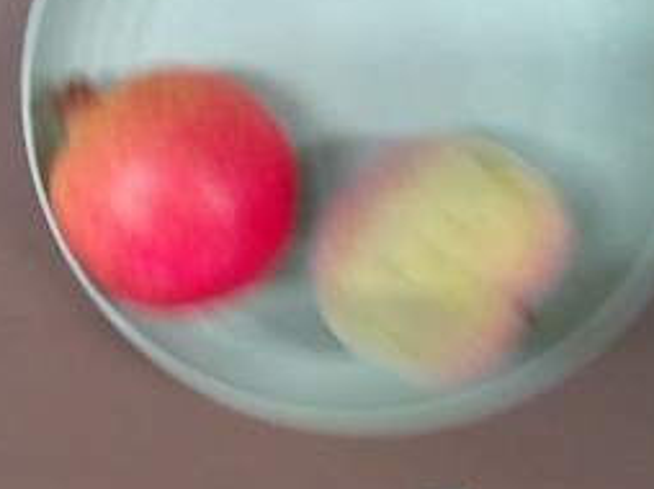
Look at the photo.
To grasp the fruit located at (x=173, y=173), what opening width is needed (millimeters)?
~78 mm

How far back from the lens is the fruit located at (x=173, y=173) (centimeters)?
~29.7 cm

